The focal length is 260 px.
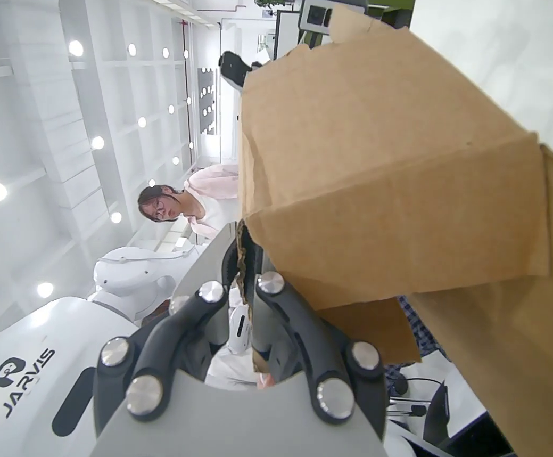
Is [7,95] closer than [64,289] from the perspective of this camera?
Yes

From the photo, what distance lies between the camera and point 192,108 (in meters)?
6.60

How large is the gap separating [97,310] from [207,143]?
710.1cm

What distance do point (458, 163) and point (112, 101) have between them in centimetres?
554.8

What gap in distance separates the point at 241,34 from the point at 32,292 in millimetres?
6731

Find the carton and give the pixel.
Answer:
(386,190)

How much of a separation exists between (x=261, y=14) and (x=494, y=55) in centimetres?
687.1

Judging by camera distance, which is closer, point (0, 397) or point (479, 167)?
point (479, 167)

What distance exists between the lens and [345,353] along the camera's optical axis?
2.79 inches

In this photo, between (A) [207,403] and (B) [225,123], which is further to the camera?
(B) [225,123]

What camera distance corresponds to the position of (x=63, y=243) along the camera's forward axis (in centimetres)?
366.8

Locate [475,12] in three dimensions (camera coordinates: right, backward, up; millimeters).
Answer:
(255, -305, 274)

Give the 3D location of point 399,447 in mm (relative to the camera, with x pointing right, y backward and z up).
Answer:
(181, -370, -320)

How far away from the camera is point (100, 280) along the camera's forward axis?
42.0 centimetres

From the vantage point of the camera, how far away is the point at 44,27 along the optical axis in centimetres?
300.3

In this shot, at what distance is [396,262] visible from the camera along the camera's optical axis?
0.277 ft

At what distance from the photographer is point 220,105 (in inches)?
255.51

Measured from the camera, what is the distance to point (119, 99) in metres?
4.30
